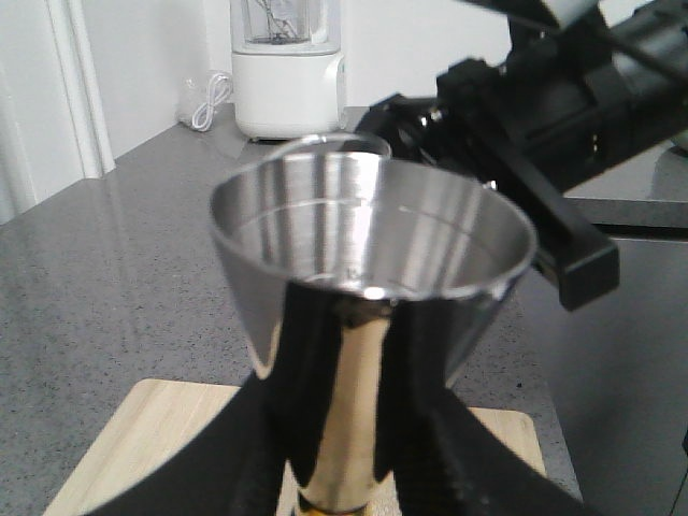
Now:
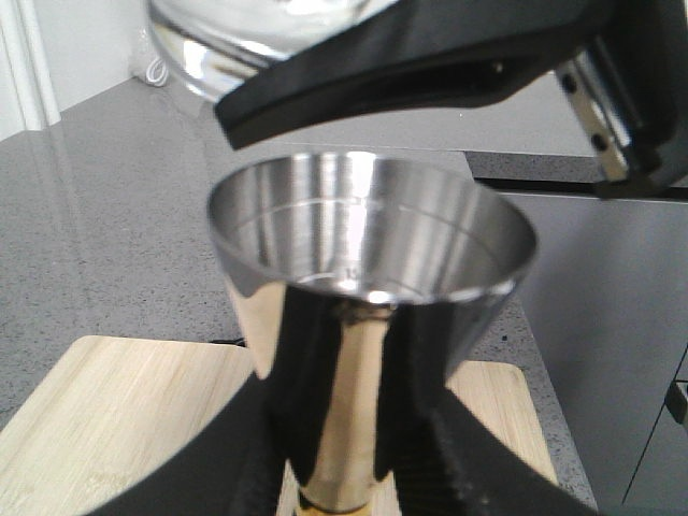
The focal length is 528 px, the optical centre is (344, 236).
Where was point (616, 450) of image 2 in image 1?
[650, 488]
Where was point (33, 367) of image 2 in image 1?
[100, 406]
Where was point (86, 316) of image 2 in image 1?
[143, 359]
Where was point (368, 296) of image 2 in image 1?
moved
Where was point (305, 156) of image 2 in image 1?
moved
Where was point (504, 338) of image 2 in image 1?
[519, 385]
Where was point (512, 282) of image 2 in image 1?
on the gripper
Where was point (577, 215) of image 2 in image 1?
hidden
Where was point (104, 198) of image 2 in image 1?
[156, 245]
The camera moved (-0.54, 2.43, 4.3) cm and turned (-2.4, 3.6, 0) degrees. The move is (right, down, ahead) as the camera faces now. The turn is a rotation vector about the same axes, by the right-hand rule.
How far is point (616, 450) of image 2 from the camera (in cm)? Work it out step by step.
Same point in image 1: (650, 488)
Lens distortion: small
Without the rotation = (650, 488) rotated by (2.4, -3.6, 0) degrees = (602, 454)
Parallax in x = 602 - 616 = -14 px
Pixels from centre = 602 - 344 = 258 px
Depth = (focal length * move right - pixels from centre * move ahead) / parallax = (528 * (-0.54) - 258 * 4.3) / (-14) = (-285.12 - 1109.4) / (-14) = -1394.52 / (-14) = 99.6 cm
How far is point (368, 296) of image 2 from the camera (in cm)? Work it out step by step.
Same point in image 1: it moved, so can't triangulate
Estimated depth ~ 5.3 cm
